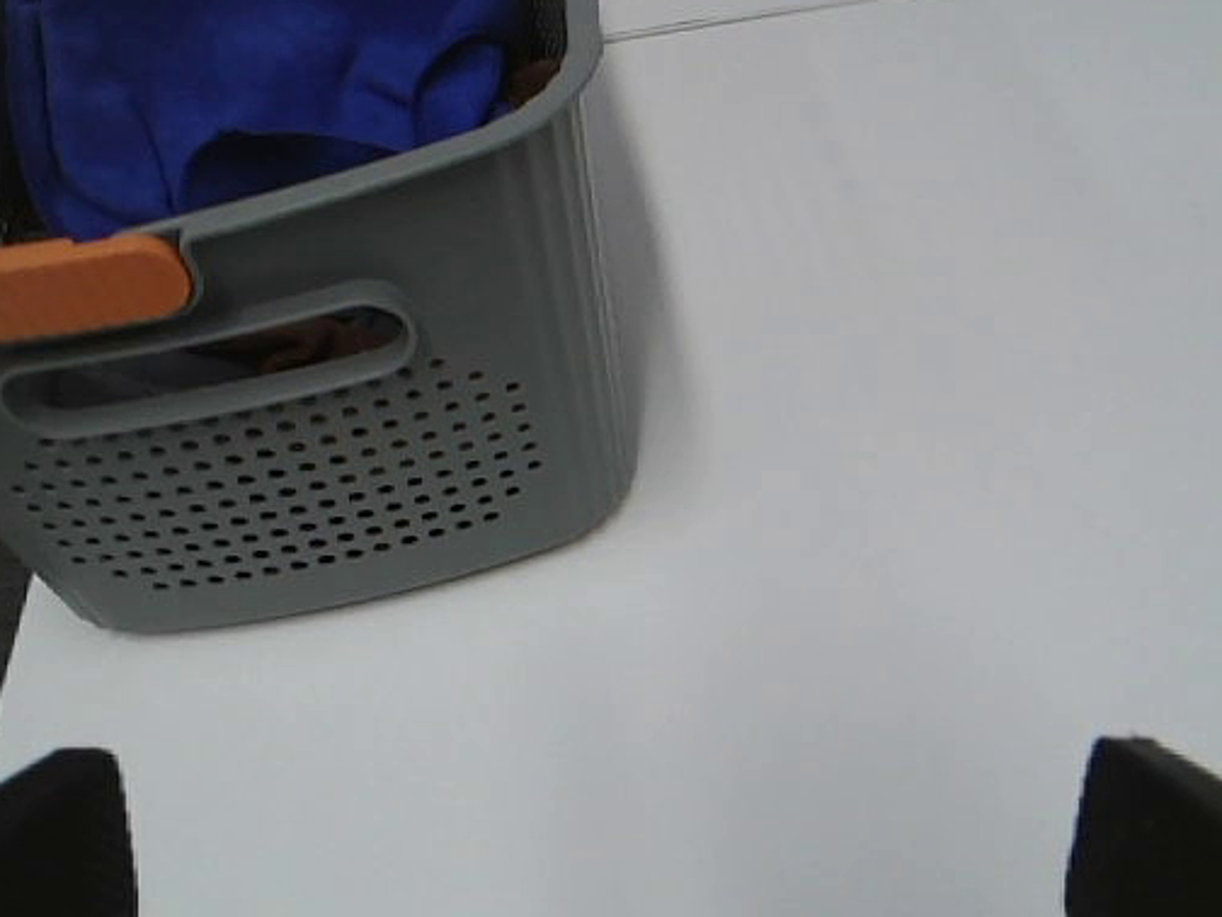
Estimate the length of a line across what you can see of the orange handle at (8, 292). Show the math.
Physical span ≈ 2.6 cm
Edges: (3, 247), (15, 343)
Apparent span = √((15 − 3)² + (343 − 247)²) = 97 px
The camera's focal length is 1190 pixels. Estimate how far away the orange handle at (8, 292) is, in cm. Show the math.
Distance from the camera = focal length × physical span ÷ apparent span = 1190 × 2.6 ÷ 97 = 31.9 cm
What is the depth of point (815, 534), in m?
0.46
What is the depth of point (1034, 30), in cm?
64.7
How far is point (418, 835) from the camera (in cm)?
40.7
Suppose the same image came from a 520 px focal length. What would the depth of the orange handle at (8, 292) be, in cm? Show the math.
Distance from the camera = focal length × physical span ÷ apparent span = 520 × 2.6 ÷ 97 = 13.9 cm
